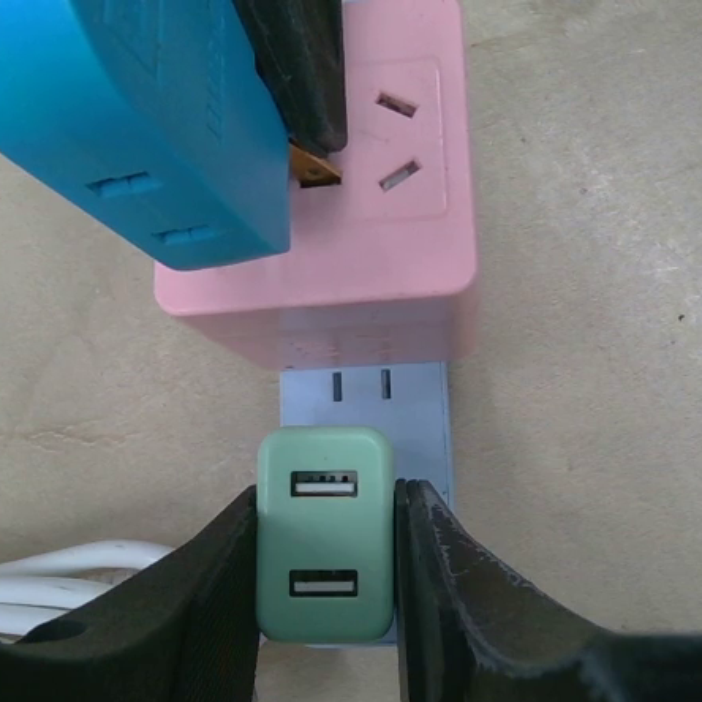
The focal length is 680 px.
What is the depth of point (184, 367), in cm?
21.5
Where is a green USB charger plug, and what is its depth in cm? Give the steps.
Position in the image: (324, 465)
Endpoints: (324, 642), (326, 427)
Apparent span = sqrt((326 - 324)**2 + (642 - 427)**2) = 215 px
True span ~ 3.9 cm
Distance = focal length * true span / apparent span = 680 * 3.9 / 215 = 12.3 cm
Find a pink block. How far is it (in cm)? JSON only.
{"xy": [356, 301], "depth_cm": 11.9}
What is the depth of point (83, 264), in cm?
22.7
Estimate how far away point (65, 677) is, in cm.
5.0
